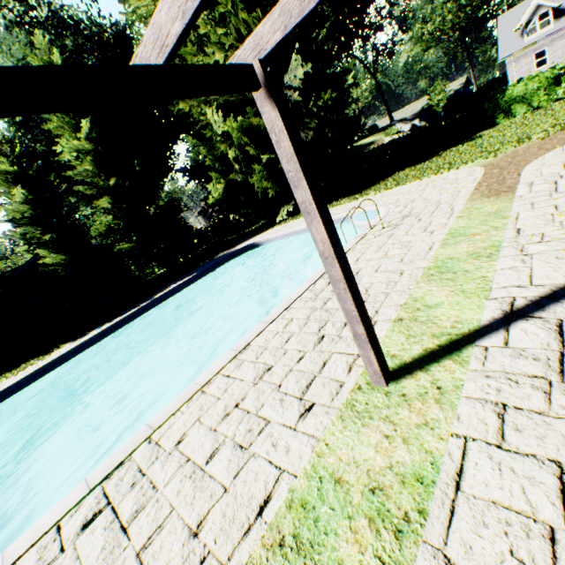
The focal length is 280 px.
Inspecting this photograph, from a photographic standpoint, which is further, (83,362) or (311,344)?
(83,362)

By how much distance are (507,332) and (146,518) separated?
394 cm

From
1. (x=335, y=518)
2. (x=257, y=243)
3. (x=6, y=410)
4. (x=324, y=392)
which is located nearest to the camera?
(x=335, y=518)

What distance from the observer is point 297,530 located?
2043mm

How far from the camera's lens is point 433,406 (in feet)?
8.08

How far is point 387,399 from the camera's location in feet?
8.96

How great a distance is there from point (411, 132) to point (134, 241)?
76.2 feet

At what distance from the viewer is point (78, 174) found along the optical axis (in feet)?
64.1

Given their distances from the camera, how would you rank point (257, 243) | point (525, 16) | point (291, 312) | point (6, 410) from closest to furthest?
point (291, 312) → point (6, 410) → point (257, 243) → point (525, 16)

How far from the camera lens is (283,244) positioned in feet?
52.0

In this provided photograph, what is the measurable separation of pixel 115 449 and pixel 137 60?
10.1 m

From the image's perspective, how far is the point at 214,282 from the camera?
1599 cm

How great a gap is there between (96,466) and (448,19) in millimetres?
90288

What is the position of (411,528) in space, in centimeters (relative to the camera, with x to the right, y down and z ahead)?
(82, 155, 178)

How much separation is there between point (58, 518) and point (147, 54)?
4.48 metres

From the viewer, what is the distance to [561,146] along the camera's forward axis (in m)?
7.96

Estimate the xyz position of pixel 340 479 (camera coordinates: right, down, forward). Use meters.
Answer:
(0.46, 1.56, 2.24)

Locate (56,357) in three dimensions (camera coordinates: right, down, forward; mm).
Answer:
(-8733, 2888, 10938)

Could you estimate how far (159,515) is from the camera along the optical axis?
8.66 feet

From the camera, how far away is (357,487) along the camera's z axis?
2.13 m

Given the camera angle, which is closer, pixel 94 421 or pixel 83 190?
pixel 94 421

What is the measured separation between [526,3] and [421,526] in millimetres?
48764

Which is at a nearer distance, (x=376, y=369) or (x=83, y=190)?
(x=376, y=369)
